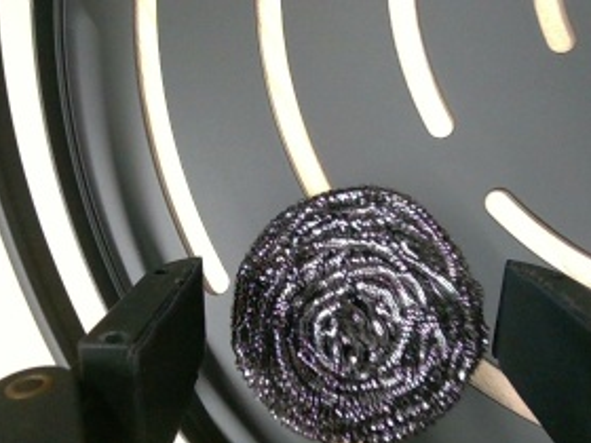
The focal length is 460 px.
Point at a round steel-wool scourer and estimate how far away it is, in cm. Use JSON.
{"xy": [359, 328], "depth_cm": 9.6}
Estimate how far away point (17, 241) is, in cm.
10.9
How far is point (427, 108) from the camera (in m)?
0.14
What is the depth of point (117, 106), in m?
0.15
